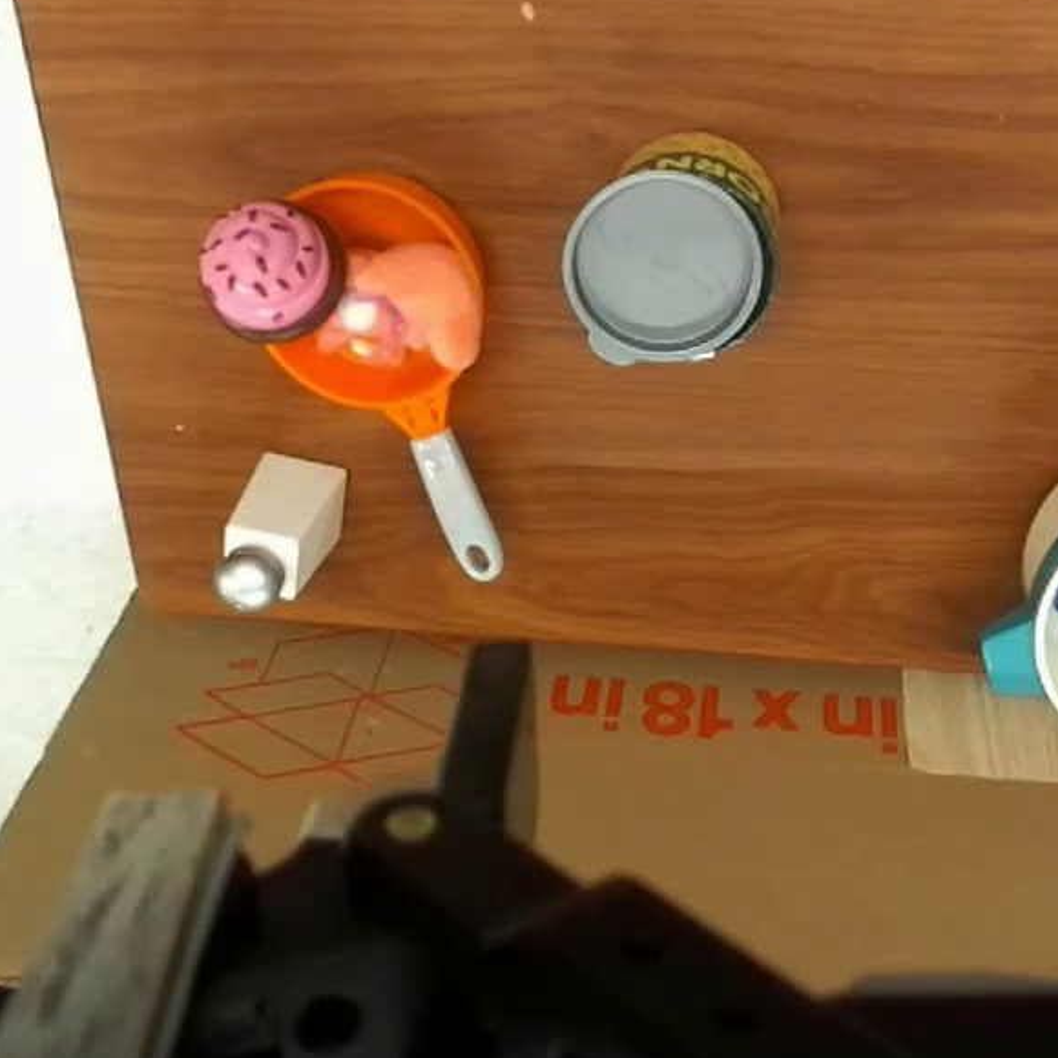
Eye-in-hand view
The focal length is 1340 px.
The physical width of the grey lid @ [668, 252] comes out to 6.6 centimetres.
